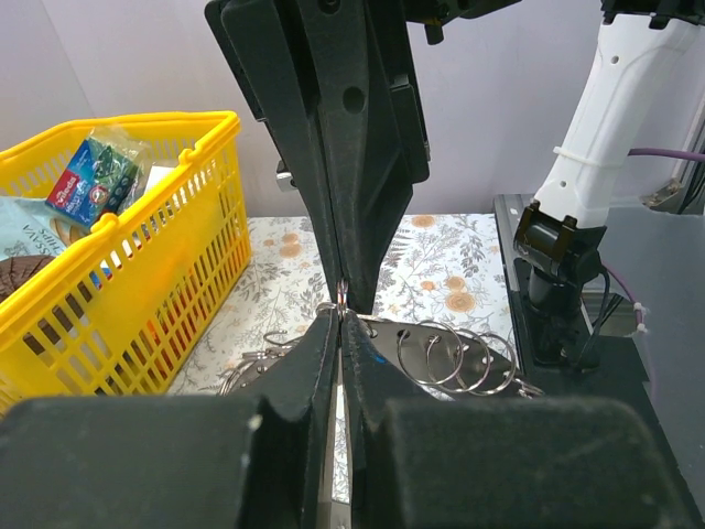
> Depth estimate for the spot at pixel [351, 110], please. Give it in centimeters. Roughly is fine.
Roughly 16 centimeters.
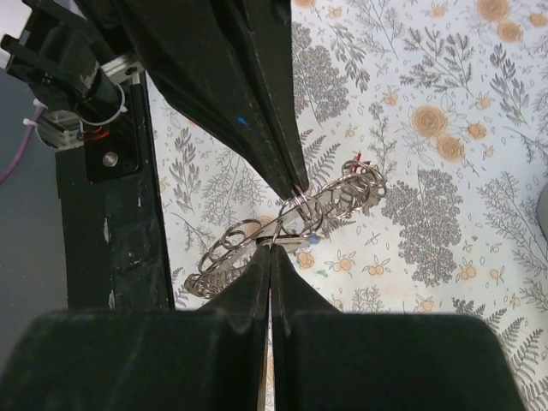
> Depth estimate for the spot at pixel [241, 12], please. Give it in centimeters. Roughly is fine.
Roughly 10 centimeters.
